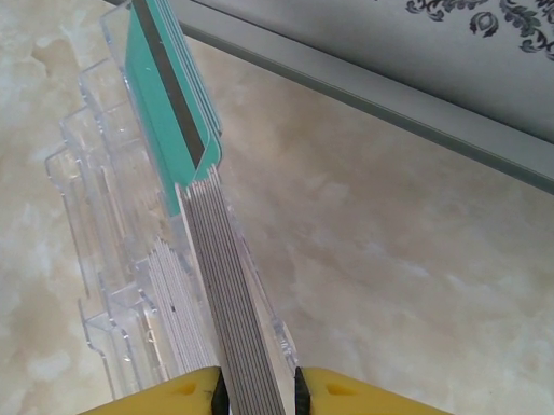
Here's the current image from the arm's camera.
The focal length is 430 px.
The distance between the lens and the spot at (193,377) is 82 mm.
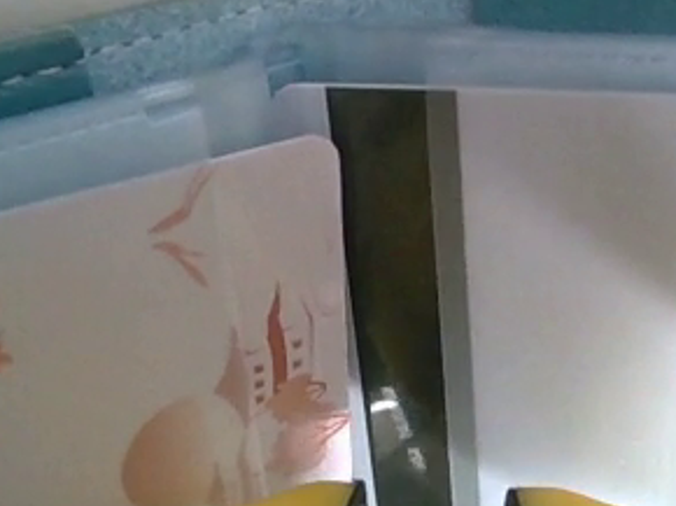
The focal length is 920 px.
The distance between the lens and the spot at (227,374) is 89 mm.
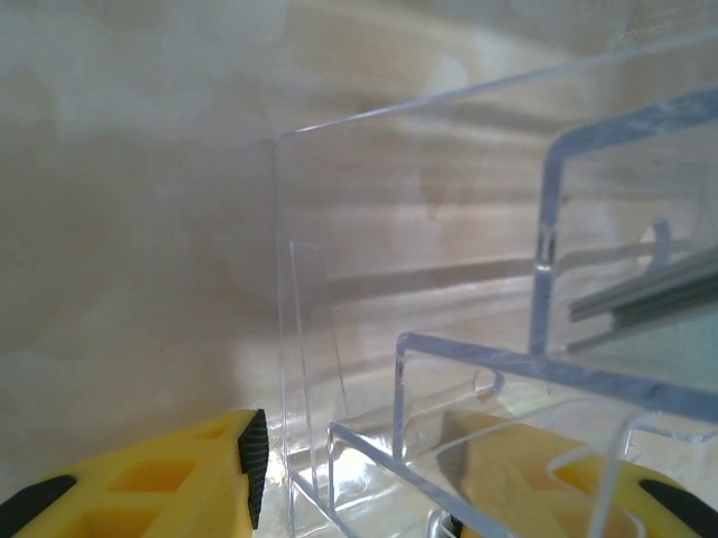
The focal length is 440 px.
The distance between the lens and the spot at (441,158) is 118 mm.
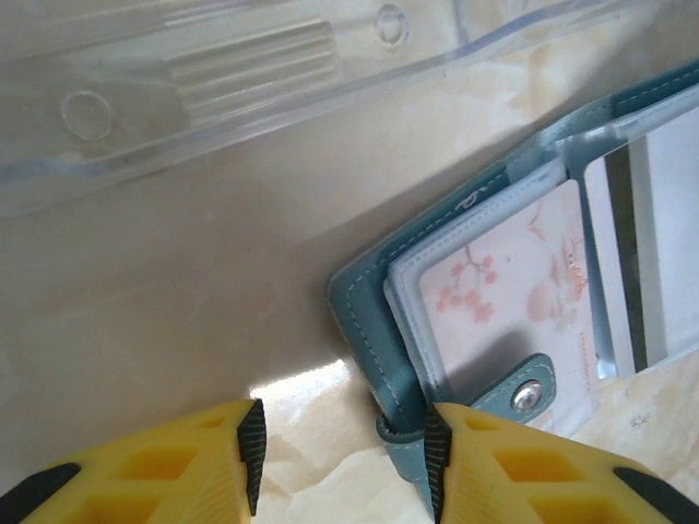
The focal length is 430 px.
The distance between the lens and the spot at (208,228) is 84 mm.
